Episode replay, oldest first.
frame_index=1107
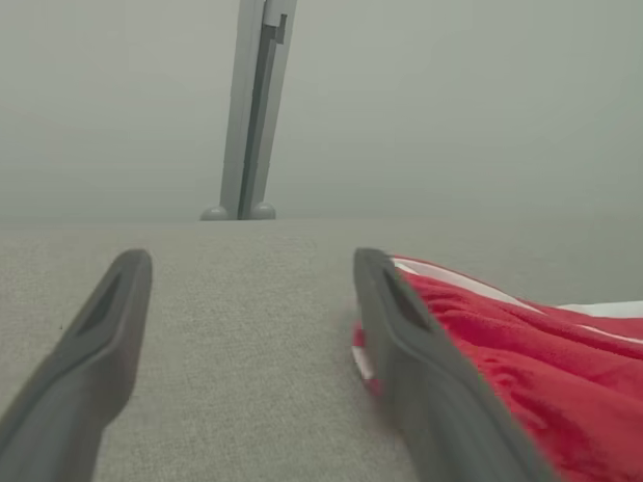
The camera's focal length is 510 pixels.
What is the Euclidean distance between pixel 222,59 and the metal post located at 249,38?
1.6 inches.
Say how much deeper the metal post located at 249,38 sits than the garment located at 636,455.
15.3 inches.
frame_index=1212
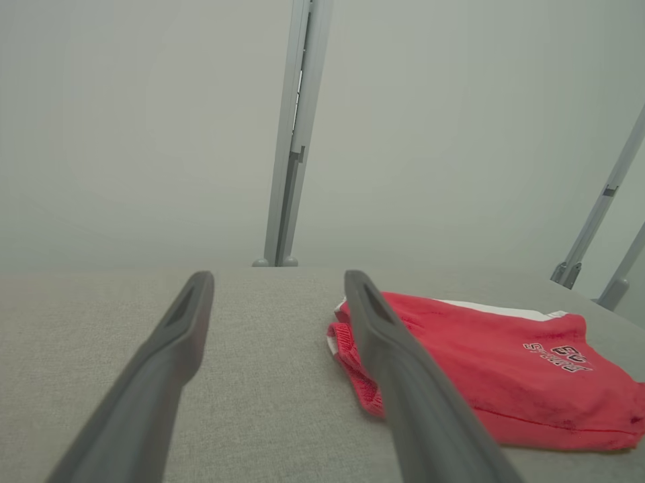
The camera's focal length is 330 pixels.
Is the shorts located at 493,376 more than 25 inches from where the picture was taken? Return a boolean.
False
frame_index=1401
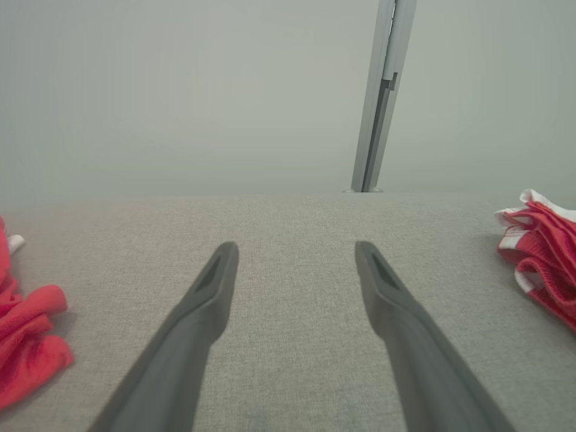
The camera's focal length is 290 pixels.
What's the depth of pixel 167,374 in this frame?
2.3 inches.
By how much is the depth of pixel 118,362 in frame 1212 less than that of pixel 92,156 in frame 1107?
14.1 inches.
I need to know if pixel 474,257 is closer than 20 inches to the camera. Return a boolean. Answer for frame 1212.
False
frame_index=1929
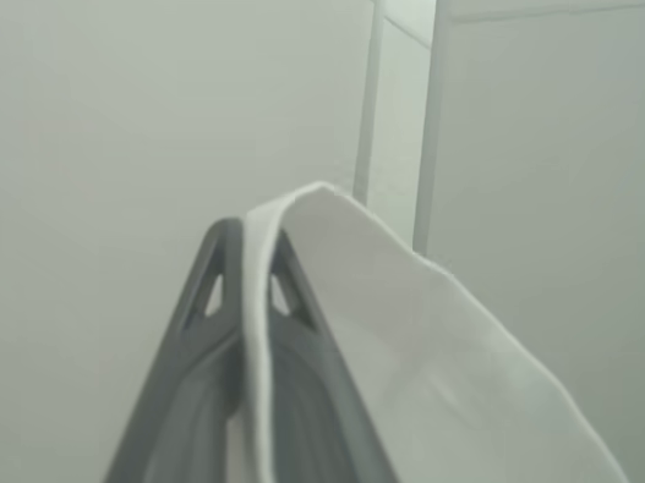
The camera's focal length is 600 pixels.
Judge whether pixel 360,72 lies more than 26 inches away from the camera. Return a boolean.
True
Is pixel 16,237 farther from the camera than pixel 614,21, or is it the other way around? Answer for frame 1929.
Pixel 614,21.
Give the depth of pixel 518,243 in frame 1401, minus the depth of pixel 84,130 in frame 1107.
-13.4 inches.
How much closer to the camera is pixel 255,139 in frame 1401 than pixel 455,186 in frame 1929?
10.5 inches.
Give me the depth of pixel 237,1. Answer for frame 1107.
22.9 inches.
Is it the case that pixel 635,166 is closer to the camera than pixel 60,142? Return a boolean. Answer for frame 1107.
False
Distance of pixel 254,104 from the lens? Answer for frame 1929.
34.6 inches.
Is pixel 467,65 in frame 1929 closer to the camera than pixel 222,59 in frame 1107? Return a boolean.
False
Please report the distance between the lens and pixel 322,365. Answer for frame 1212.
11.2 inches.
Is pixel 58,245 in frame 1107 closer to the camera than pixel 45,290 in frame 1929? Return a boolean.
True
